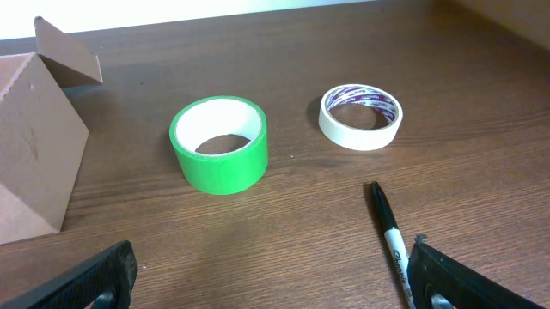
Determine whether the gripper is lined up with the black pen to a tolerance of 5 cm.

No.

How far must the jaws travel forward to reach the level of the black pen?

Roughly 12 cm.

